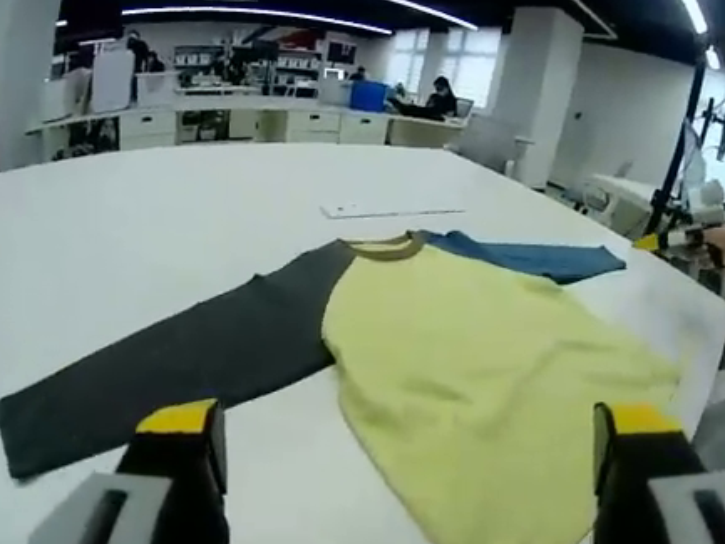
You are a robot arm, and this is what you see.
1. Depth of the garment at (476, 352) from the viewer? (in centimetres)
32.0 centimetres.
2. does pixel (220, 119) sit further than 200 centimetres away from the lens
Yes.
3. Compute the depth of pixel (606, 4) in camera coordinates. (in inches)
97.2 inches.
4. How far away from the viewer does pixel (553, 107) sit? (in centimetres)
357.1 centimetres.
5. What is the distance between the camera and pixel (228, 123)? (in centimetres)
423.4 centimetres.
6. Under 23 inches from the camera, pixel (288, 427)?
Yes.
